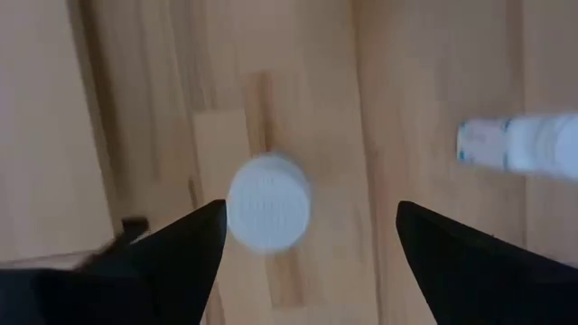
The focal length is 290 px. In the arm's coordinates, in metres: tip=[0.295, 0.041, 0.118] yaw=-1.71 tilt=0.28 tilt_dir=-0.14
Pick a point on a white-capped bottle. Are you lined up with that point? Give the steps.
White-capped bottle: at (268, 200)
Going straight down, the gripper lands at: (311, 198)
Error right in the image ≈ -0.021 m
Error up in the image ≈ -0.001 m
Image right, in the arm's axes = (cos(yaw), sin(yaw)) = (cos(-1.71), sin(-1.71)) = (-0.139, -0.990)
Image up, in the arm's axes = (-sin(yaw), cos(yaw)) = (0.990, -0.139)
Move = error right × image right + error up × image up = -0.021 × (-0.139, -0.990) + (-0.001) × (0.990, -0.139) = (0.002, 0.021) m
New position = tip + move = (0.295, 0.041) + (0.002, 0.021) = (0.297, 0.062) m
Distance to move = √(0.002² + 0.021²) = 0.021 m
Lined up (within 0.02 m)? 0.021 ≥ 0.02, so no
